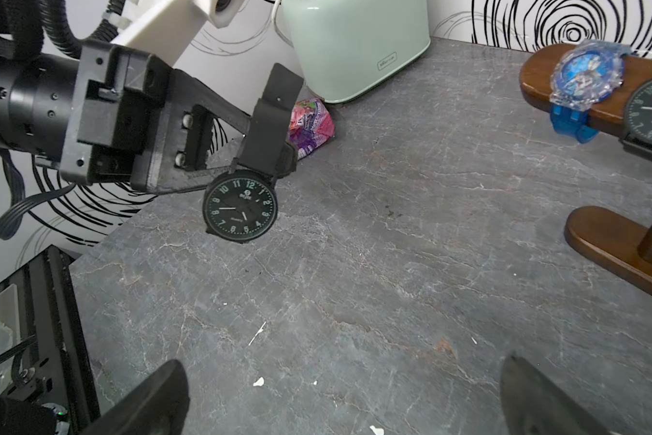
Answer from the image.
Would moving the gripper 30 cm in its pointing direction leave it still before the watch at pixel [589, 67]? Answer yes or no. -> No.
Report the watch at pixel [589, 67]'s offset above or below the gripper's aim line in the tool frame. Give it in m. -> Move 0.06 m up.
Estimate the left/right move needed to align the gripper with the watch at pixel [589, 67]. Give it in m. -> Best guess: 0.16 m right.
